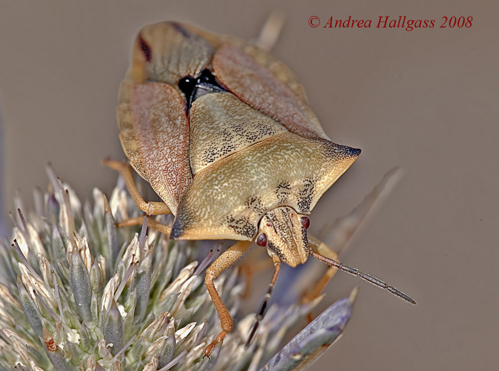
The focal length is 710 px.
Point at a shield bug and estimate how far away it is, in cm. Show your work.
Position in the image: (226, 149)
Edges: (141, 29), (411, 302)
Size in the image = sqrt((411 - 141)^2 + (302 - 29)^2) = 384 px
Physical size: about 1.4 cm
Depth = focal length * physical size / size in the image = 710 * 1.4 / 384 = 2.6 cm
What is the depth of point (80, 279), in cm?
2.6
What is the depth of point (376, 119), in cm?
3.2
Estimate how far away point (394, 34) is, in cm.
3.2
